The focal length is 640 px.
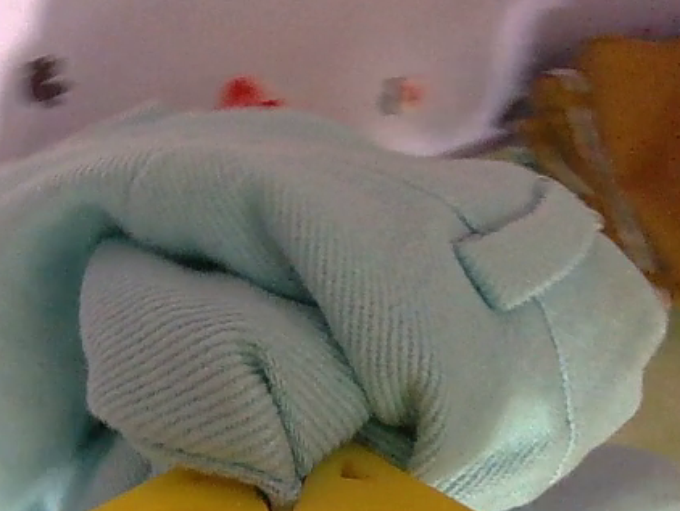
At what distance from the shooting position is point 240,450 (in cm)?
7.4

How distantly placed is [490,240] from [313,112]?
1.611 feet

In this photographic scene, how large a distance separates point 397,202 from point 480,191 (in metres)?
0.017

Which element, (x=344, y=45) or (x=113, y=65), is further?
(x=344, y=45)

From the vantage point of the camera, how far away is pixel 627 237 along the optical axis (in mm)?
512

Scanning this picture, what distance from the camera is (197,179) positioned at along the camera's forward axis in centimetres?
8.8

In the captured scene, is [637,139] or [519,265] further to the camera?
[637,139]

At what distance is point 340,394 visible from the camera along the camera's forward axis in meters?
0.081

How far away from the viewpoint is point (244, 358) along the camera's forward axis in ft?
0.254

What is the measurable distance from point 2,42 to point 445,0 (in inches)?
13.92

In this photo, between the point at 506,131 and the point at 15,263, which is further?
the point at 506,131

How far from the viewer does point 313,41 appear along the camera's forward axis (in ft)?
1.685

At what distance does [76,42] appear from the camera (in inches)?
16.78

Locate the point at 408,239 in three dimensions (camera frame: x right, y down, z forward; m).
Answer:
(0.009, -0.002, 0.089)

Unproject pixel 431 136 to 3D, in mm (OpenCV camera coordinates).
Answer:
(92, -122, 655)

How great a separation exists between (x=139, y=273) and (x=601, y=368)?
73 mm

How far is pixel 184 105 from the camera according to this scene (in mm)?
504
